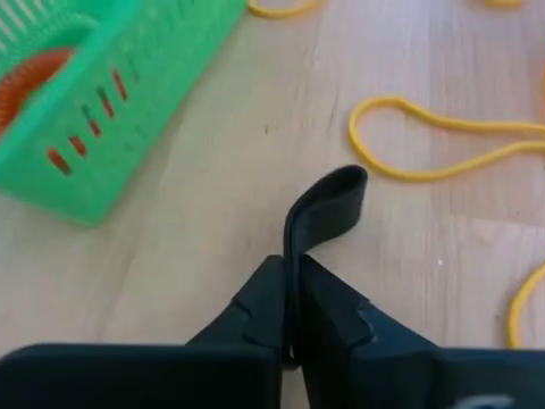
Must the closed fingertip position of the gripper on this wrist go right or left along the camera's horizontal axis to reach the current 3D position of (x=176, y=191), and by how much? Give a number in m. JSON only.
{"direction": "left", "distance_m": 0.039}

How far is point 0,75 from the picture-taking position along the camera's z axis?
0.508ft

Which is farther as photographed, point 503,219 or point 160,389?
point 503,219

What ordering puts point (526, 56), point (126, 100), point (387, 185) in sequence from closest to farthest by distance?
point (126, 100) < point (387, 185) < point (526, 56)

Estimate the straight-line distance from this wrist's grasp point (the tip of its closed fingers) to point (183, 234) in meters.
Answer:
0.04

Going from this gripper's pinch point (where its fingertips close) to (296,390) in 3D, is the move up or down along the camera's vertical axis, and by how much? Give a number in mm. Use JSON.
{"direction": "down", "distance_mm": 31}

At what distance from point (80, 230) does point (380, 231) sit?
103 mm

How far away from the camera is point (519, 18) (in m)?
0.16

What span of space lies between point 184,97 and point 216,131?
0.02 meters

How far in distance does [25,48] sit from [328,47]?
138 mm

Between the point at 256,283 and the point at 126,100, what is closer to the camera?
the point at 256,283

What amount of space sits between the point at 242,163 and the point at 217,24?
59 mm

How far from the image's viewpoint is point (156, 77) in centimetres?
11.8

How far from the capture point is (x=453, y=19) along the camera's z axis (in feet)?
0.54

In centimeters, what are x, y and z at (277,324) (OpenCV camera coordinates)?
(0.1, 2.1, 6.5)

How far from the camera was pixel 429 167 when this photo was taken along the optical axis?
0.432 feet

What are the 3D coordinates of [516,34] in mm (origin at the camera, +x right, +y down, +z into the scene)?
(102, -71, 159)

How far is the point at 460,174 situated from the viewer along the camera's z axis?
0.13 m

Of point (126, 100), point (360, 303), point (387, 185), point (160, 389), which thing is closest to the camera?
point (160, 389)

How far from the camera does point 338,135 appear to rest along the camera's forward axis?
13.9cm

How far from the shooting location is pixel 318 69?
0.507 feet

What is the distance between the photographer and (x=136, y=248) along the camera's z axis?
12.1cm

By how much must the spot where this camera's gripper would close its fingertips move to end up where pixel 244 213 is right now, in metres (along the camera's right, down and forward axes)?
(-0.014, -0.017, 0.016)

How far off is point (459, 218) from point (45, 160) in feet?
0.40

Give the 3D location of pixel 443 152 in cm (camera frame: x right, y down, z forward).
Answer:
(6.1, -1.8, 13.4)

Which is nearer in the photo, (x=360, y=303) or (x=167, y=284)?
(x=360, y=303)

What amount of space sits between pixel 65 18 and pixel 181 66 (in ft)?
0.29
